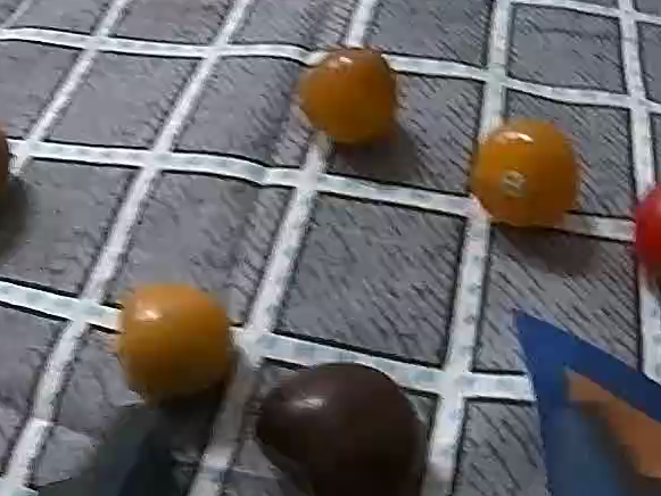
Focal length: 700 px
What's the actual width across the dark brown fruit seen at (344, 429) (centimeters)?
2.6 cm

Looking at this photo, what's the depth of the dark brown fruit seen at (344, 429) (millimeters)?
106 mm

